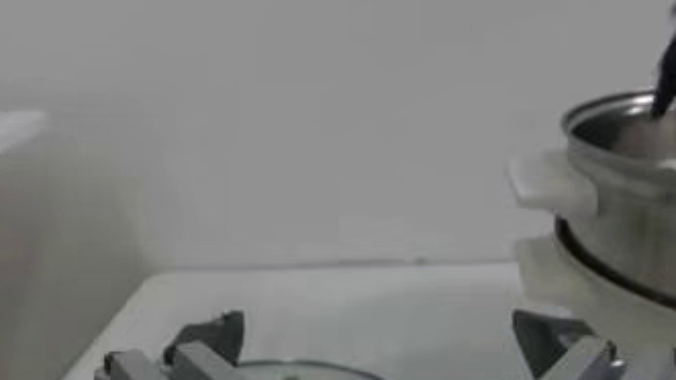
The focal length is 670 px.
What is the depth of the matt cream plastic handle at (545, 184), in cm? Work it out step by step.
True size ≈ 4.7 cm
Edges: (511, 184), (593, 184)
Size in the image = 593 − 511 = 82 px
Distance = focal length × true size / size in the image = 670 × 4.7 / 82 = 38.4 cm
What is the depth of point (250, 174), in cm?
76.1
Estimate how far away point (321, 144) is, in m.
0.745
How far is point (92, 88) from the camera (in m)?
0.746
